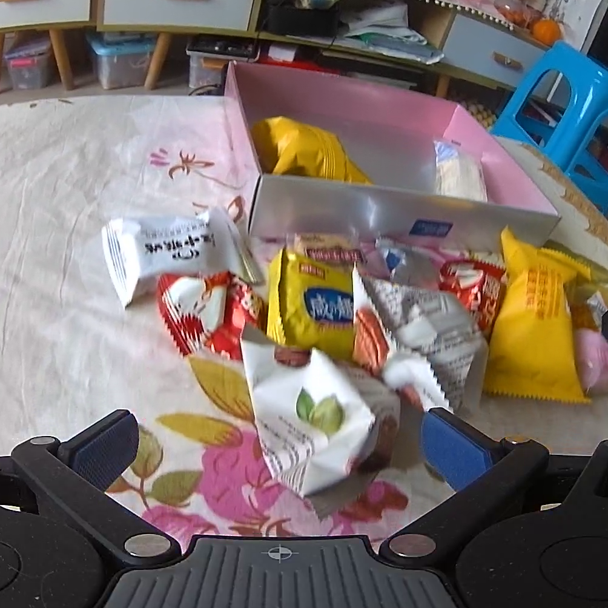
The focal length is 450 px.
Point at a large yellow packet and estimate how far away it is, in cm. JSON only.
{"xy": [532, 343], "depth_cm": 21.9}
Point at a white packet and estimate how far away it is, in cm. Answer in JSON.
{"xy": [145, 247], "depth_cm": 23.7}
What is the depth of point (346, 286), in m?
0.229
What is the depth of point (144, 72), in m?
1.033
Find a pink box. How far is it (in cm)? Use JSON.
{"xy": [387, 129], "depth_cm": 42.4}
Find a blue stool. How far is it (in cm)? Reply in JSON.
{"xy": [599, 96], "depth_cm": 83.0}
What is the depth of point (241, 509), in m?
0.171
